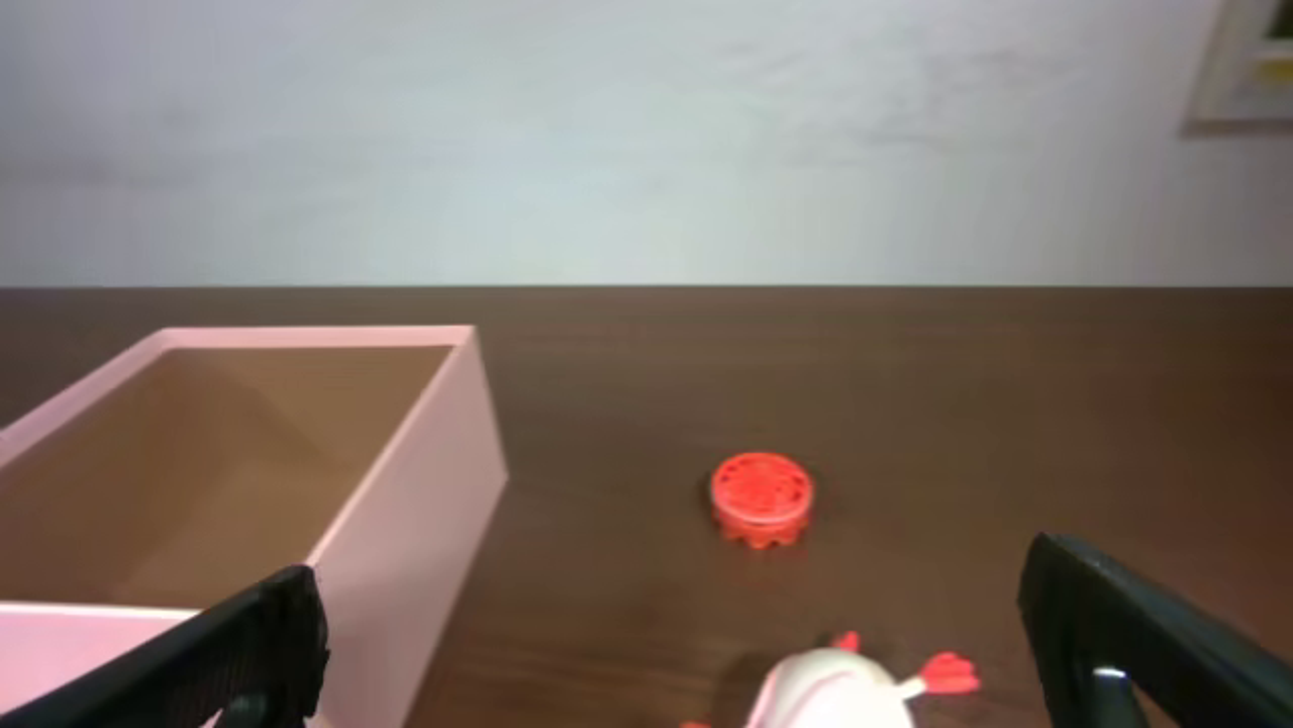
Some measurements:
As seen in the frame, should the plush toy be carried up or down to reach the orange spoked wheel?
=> up
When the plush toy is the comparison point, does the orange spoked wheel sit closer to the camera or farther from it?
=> farther
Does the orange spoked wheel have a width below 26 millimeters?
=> no
